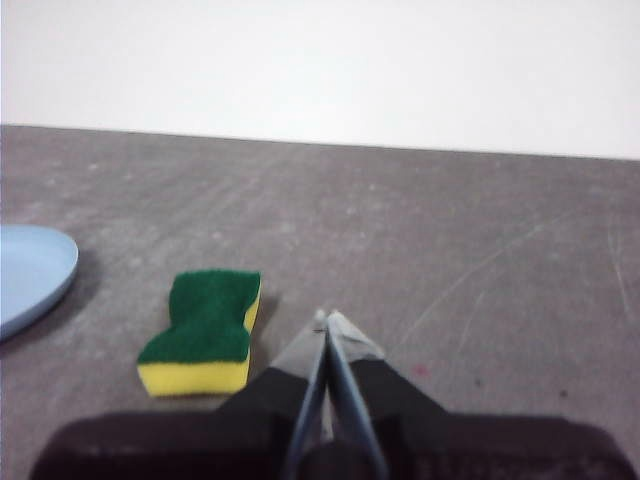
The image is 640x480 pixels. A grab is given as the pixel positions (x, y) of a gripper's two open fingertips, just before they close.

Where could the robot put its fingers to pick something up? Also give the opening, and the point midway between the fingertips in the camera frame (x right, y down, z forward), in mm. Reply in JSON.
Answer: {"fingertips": [[157, 328], [265, 338]], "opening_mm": 82, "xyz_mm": [-85, 69, 328]}

